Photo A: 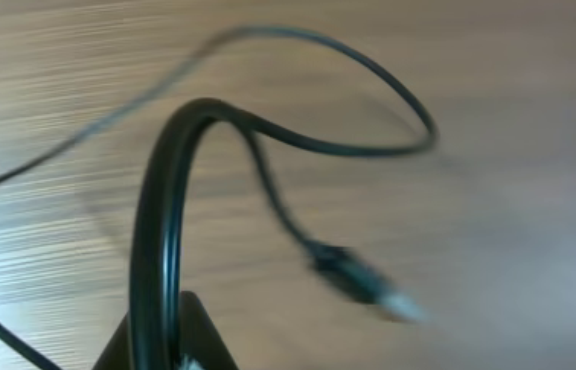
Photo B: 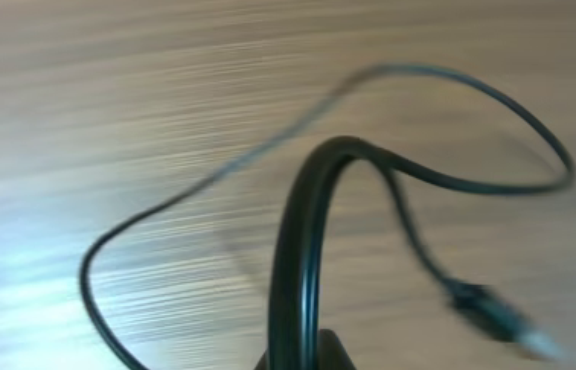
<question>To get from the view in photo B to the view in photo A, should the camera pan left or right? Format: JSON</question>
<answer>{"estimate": "right"}</answer>
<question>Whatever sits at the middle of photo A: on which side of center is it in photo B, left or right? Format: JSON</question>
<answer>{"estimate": "right"}</answer>
